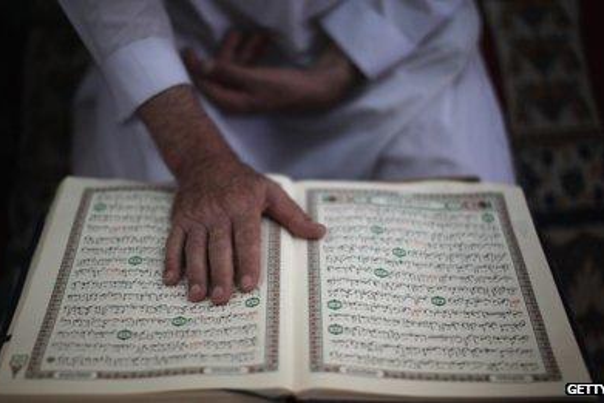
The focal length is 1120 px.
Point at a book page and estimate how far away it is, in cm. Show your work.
Position in the image: (132, 306)
Opposite edges: (23, 291), (289, 337)
Size in pixels = √((289 - 23)² + (337 - 291)²) = 270 px
True size ≈ 23.5 cm
Depth = focal length · true size / size in pixels = 1120 · 23.5 / 270 = 97.5 cm
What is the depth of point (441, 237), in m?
1.073
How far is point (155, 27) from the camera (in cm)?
115.8
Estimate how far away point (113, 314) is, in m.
0.979
